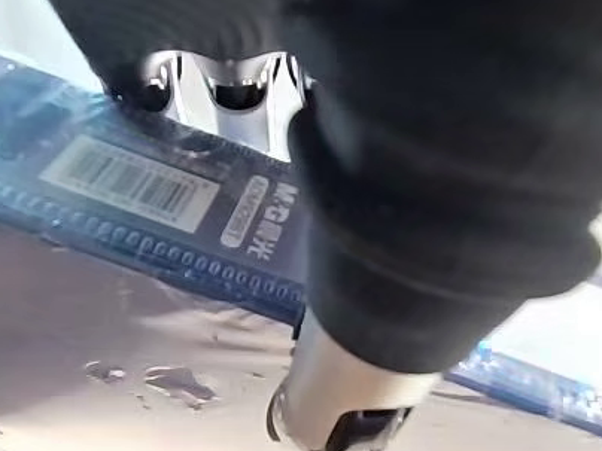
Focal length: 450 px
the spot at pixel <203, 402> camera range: 135 millimeters
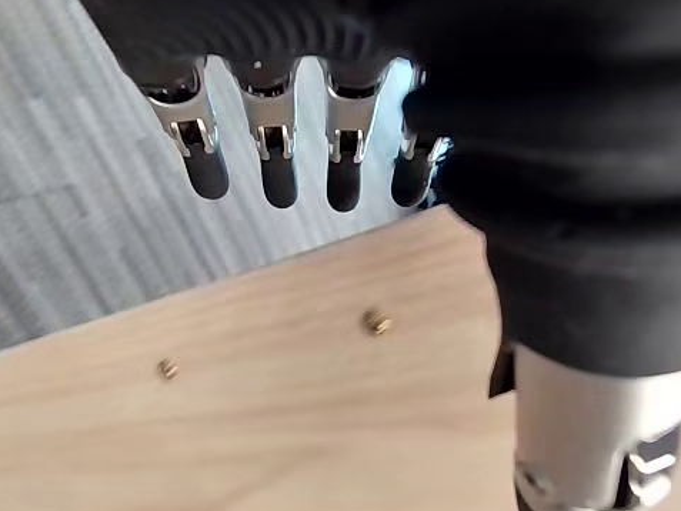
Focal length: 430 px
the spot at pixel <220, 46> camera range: 84 millimeters
